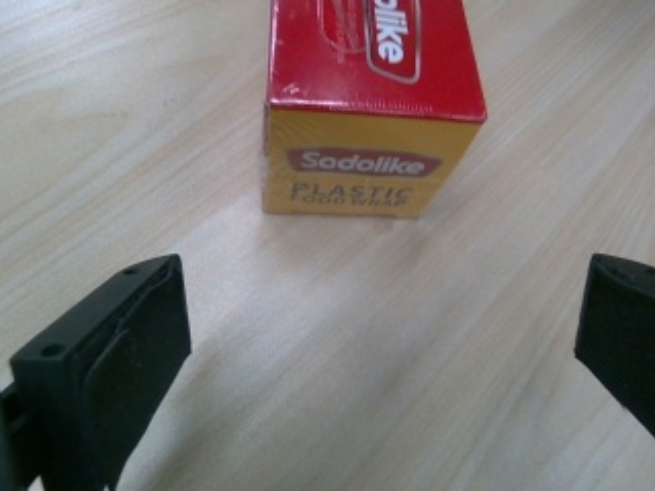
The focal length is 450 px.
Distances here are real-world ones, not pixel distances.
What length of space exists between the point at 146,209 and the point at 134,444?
0.268ft

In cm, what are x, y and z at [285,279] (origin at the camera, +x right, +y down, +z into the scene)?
(-1.3, 1.0, 13.5)

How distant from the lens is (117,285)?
0.078m

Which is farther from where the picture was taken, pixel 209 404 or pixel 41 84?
pixel 41 84

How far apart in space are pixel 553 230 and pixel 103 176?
0.499 feet

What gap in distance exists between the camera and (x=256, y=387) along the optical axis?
0.122m

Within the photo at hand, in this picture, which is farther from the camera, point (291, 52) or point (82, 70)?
point (82, 70)

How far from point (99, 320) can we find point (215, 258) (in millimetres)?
68

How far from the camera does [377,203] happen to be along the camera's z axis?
0.451 feet

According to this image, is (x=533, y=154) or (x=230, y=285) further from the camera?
(x=533, y=154)

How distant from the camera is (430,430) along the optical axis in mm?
124

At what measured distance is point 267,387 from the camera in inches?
4.82

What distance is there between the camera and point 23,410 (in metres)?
0.059

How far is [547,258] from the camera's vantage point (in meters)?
0.151

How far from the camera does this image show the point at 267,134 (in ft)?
0.357

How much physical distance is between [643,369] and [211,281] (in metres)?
0.106

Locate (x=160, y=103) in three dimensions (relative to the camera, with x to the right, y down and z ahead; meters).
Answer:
(-0.057, -0.049, 0.154)

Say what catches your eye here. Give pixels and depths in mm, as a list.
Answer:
- box [365, 166]: 120 mm
